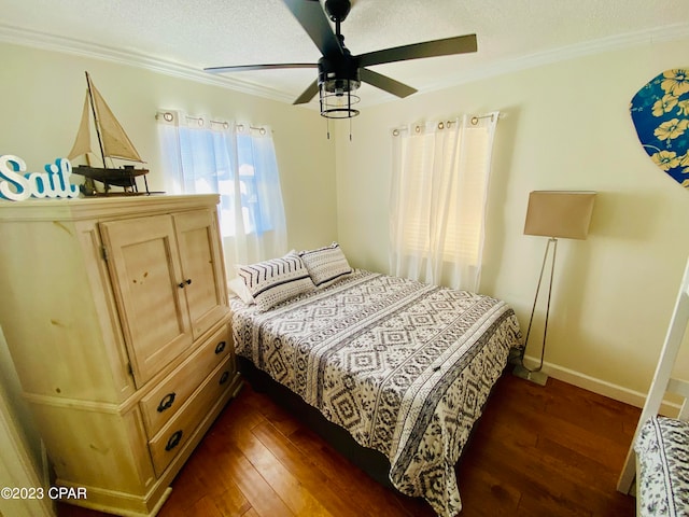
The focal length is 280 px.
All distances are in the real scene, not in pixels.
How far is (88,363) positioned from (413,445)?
141 centimetres

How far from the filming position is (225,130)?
7.36ft

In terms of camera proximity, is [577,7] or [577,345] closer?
[577,7]

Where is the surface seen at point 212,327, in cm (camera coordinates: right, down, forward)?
(-84, 44, 178)

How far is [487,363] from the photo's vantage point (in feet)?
5.53

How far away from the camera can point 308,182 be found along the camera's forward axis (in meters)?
3.02

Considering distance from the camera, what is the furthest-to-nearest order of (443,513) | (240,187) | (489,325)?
(240,187) > (489,325) > (443,513)

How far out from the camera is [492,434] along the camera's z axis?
1.76m

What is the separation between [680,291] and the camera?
1.15 meters

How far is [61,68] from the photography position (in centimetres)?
154

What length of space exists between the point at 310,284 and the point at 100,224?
5.15 feet

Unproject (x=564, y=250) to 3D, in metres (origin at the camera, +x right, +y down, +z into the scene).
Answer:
(1.61, -0.06, 2.06)

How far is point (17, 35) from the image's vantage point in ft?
4.58

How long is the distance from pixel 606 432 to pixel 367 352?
163 centimetres

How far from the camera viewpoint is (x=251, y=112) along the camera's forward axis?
7.98ft

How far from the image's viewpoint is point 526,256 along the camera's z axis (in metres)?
2.23

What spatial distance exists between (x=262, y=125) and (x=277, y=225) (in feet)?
2.95

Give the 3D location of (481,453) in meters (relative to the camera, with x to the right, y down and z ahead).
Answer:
(0.80, 1.14, 1.64)

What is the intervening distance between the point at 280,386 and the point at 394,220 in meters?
1.85

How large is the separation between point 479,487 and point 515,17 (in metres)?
2.45

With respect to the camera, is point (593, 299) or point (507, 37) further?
point (593, 299)

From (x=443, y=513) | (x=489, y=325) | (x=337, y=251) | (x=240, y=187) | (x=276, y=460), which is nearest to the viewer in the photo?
(x=443, y=513)

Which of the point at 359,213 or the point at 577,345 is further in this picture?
the point at 359,213
